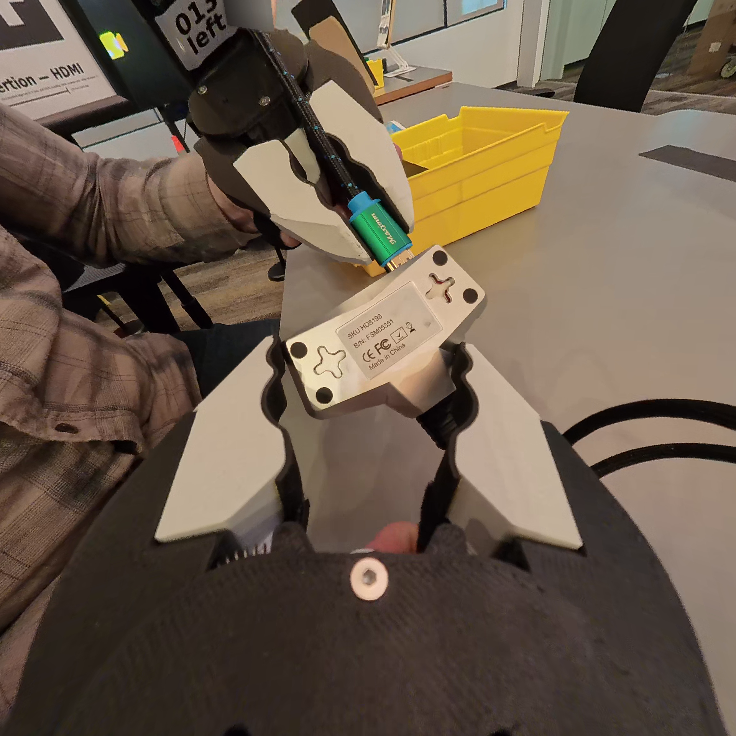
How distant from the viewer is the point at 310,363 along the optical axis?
0.13 m

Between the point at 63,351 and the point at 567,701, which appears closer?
the point at 567,701

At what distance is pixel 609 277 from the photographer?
1.014ft

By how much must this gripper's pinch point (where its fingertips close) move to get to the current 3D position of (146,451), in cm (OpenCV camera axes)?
(-19.4, 8.7, 11.8)

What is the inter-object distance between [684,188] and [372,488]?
52.8cm

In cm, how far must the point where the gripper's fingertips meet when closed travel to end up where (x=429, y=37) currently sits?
529.9

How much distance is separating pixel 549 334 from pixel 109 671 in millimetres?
316

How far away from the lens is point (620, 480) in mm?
187

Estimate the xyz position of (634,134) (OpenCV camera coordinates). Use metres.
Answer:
(0.461, -0.404, 0.535)

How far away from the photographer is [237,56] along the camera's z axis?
0.17 m

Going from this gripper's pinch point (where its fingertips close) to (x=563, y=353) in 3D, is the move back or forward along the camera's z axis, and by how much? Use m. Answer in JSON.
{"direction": "forward", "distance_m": 0.108}

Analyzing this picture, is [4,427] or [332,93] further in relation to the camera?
[4,427]

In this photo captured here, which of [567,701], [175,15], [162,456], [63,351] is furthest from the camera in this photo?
[63,351]

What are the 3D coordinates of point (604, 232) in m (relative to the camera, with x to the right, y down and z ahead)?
(0.278, -0.160, 0.363)

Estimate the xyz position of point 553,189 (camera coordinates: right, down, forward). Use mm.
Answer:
(279, -268, 464)

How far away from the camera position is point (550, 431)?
85mm

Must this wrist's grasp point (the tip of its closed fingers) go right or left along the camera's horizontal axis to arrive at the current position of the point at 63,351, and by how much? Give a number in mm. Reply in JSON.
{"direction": "left", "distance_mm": 245}

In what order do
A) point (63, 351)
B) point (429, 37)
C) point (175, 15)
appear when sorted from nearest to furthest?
point (175, 15)
point (63, 351)
point (429, 37)

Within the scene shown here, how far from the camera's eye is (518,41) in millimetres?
3823

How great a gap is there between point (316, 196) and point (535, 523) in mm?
158

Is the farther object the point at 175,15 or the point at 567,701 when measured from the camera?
the point at 175,15

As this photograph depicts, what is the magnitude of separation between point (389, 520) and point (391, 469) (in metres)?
0.04

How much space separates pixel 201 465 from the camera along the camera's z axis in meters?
0.07

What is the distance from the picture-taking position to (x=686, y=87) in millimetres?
2615

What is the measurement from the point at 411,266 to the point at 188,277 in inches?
104.42

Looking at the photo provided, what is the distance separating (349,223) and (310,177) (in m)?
0.07

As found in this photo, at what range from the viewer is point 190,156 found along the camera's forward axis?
273 mm
